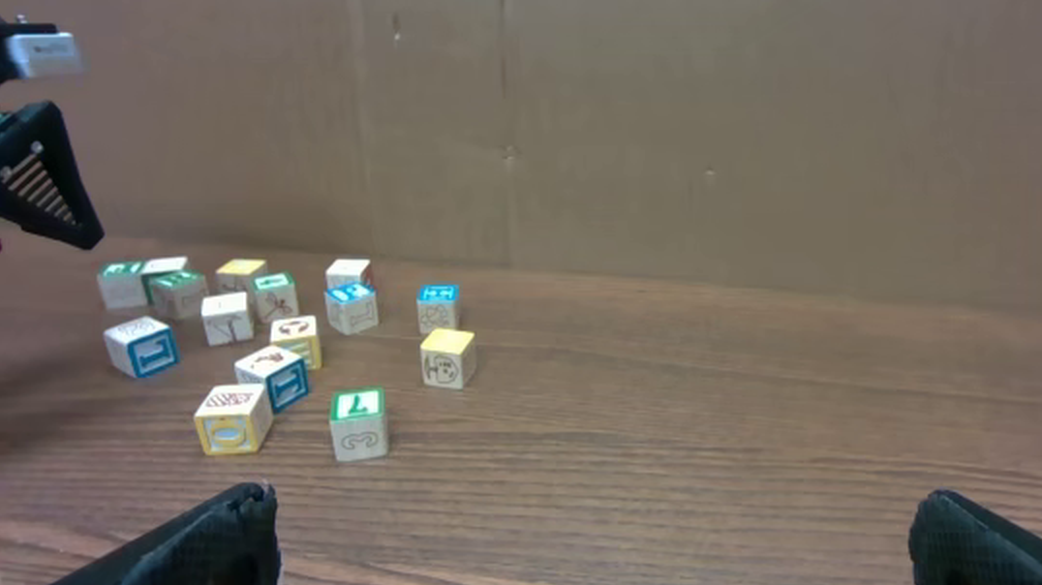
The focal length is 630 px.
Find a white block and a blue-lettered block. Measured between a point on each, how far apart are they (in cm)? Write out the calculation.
White block: pixel (223, 308), depth ~ 47.8 cm
Blue-lettered block: pixel (142, 349), depth ~ 43.7 cm
Difference in the image plane ~ 4.2 cm
Depth difference = 47.8 - 43.7 = 4.1 cm
Total distance = sqrt(difference in the image plane**2 + depth difference**2) = sqrt(4.2**2 + 4.1**2) = 5.9 cm
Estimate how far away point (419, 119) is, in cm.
59.6
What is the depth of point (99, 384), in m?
0.435
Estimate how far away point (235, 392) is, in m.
0.383
